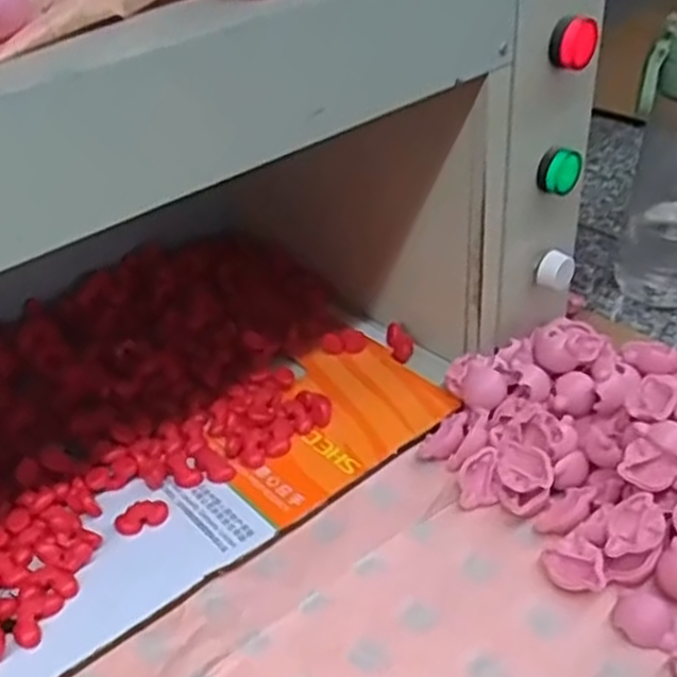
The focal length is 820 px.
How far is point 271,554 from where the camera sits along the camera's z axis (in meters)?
0.453

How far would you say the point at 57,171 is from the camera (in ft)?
0.994

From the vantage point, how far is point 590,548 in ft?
1.421

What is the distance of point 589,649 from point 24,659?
286 millimetres

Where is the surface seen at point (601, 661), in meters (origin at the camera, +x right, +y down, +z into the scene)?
(0.128, 0.159, 0.400)

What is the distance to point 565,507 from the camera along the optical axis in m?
0.461

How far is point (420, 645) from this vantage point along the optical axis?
1.357ft

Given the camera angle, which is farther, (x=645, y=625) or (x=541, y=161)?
(x=541, y=161)

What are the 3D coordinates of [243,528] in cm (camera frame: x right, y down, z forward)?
(-5.4, 10.9, 46.1)

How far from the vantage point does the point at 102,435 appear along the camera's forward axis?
50.1 centimetres

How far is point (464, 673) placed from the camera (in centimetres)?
40.0

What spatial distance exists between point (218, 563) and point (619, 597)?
0.698ft

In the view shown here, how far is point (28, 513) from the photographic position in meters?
0.460

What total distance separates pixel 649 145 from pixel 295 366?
38.6 centimetres

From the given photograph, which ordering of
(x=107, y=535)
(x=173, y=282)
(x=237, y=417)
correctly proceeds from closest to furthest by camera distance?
(x=107, y=535)
(x=237, y=417)
(x=173, y=282)

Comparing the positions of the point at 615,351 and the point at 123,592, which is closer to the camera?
the point at 123,592

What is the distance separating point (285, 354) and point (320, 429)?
88mm

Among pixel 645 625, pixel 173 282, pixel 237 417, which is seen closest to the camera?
pixel 645 625

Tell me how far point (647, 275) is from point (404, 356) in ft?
0.758

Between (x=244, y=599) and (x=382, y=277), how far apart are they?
27.5cm

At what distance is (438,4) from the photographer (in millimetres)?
421

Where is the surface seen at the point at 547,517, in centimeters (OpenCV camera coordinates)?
(11.8, 10.1, 46.3)

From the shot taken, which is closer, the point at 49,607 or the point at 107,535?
the point at 49,607
